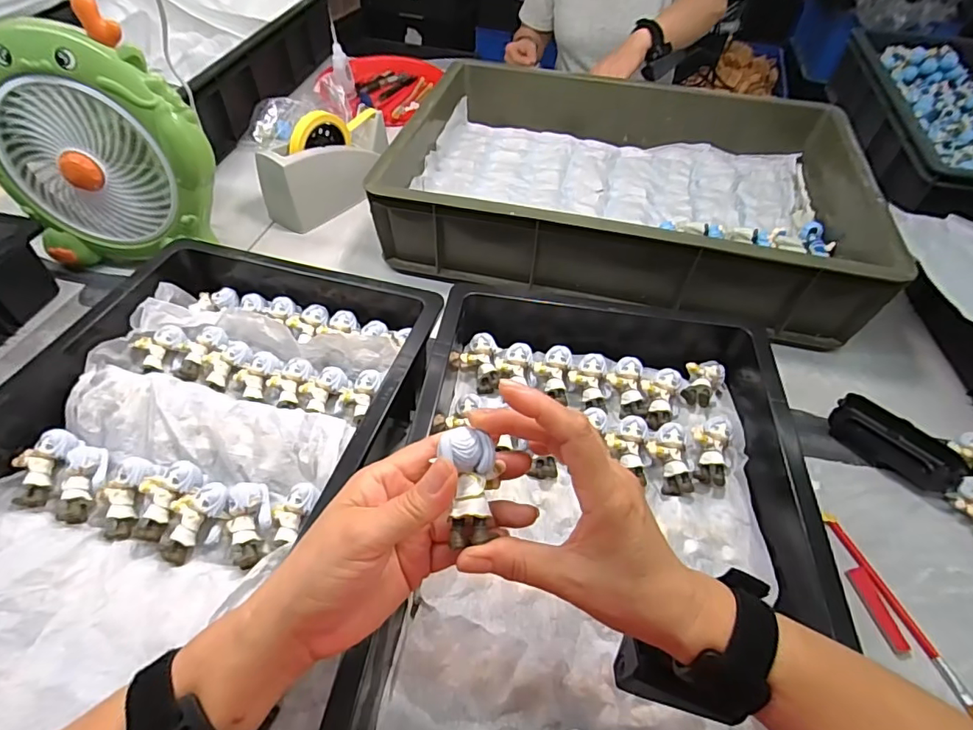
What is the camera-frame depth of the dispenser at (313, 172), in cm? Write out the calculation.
Edge pixels: (261, 193), (388, 144)
Actual span parallel to the image plane: about 19.2 cm
Span in pixels = sqrt((388 - 261)^2 + (193 - 144)^2) = 136 px
Focal length: about 510 px
Distance = focal length * actual span / span in pixels = 510 * 19.2 / 136 = 72.0 cm
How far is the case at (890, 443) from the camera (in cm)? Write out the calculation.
Edge pixels: (831, 411), (961, 482)
Actual span parallel to the image plane: about 14.7 cm
Span in pixels = sqrt((961 - 831)^2 + (482 - 411)^2) = 148 px
Distance = focal length * actual span / span in pixels = 510 * 14.7 / 148 = 50.7 cm
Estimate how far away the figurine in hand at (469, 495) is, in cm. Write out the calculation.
Edge pixels: (462, 426), (480, 544)
Actual span parallel to the image plane: about 6.4 cm
Span in pixels = sqrt((480 - 462)^2 + (544 - 426)^2) = 119 px
Distance = focal length * actual span / span in pixels = 510 * 6.4 / 119 = 27.4 cm
